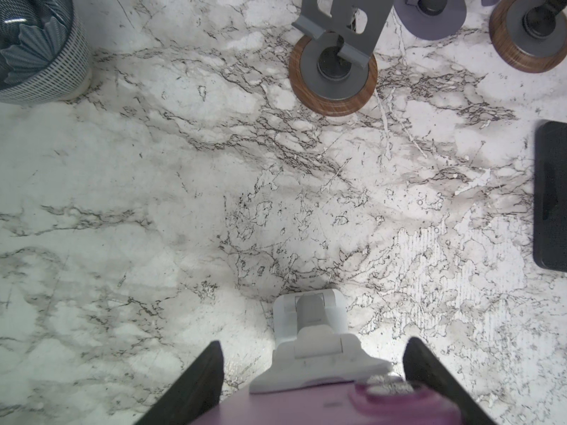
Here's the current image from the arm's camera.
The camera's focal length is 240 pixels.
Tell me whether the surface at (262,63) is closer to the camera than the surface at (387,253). Nope.
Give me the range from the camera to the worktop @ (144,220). 0.241 metres.
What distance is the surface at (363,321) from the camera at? 0.215 metres.
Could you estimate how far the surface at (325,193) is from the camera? 0.235 metres.
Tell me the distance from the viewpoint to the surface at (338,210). 0.232 metres.
